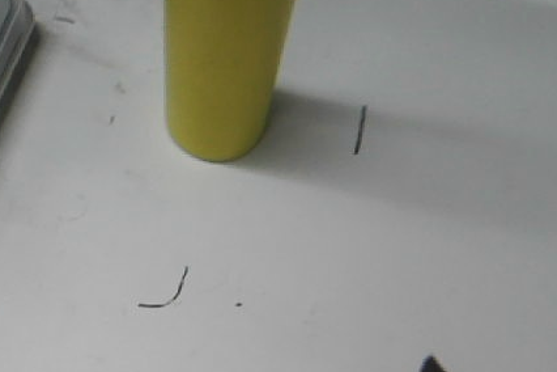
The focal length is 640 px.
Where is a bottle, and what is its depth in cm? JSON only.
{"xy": [228, 5], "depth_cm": 27.7}
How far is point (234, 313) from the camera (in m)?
0.36
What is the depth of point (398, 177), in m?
0.40
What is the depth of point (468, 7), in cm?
45.5
